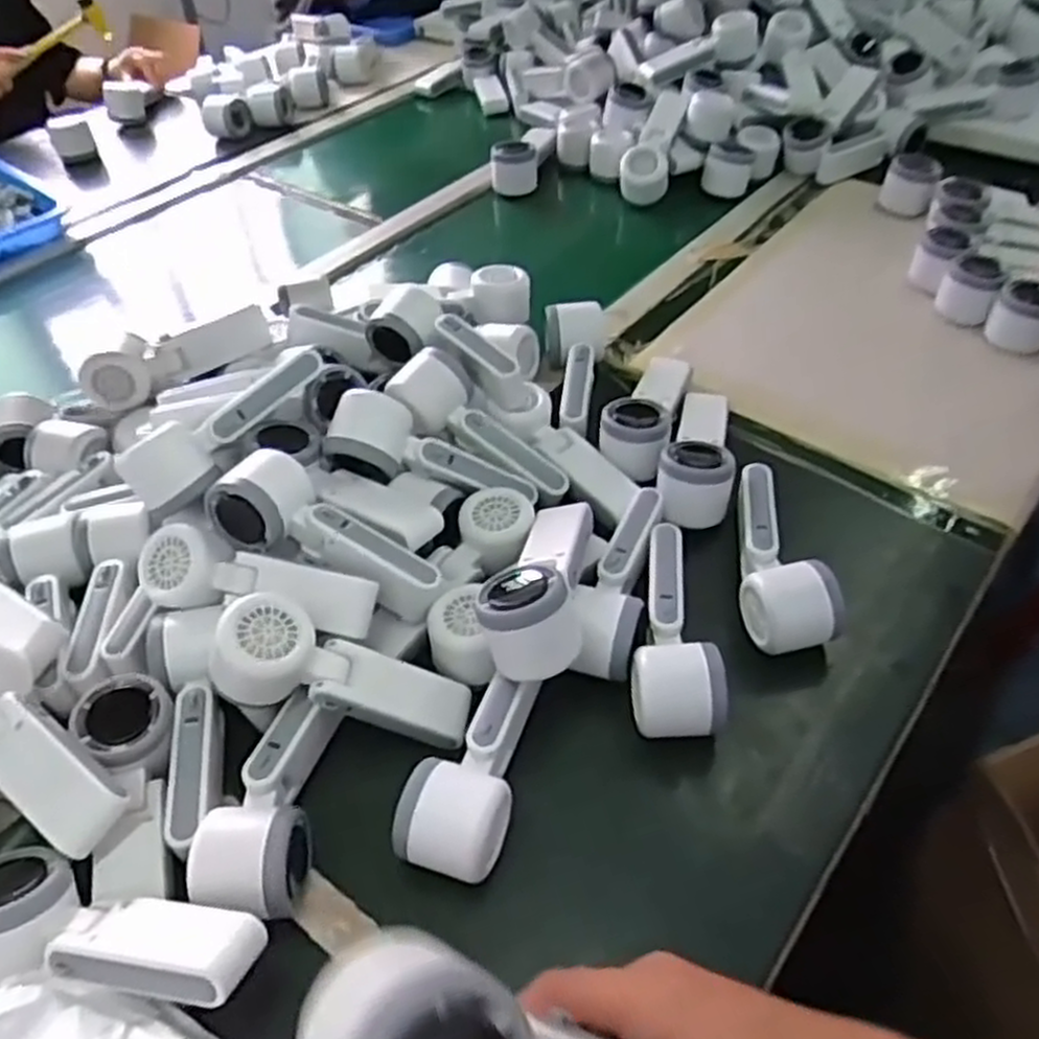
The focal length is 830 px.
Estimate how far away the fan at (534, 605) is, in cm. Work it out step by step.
Edges: (545, 509), (529, 682)
Physical size ≈ 11.7 cm
Size in pixels = √((545 − 529)² + (682 − 509)²) = 174 px
Depth = focal length × physical size ÷ size in pixels = 830 × 11.7 ÷ 174 = 55.8 cm
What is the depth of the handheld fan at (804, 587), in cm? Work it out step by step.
Edges: (756, 462), (803, 650)
Physical size ≈ 14.3 cm
Size in pixels = √((803 − 756)² + (650 − 462)²) = 194 px
Depth = focal length × physical size ÷ size in pixels = 830 × 14.3 ÷ 194 = 61.2 cm
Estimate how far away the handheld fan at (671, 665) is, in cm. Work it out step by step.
Edges: (665, 523), (680, 738)
Physical size ≈ 14.8 cm
Size in pixels = √((680 − 665)² + (738 − 523)²) = 216 px
Depth = focal length × physical size ÷ size in pixels = 830 × 14.8 ÷ 216 = 56.9 cm
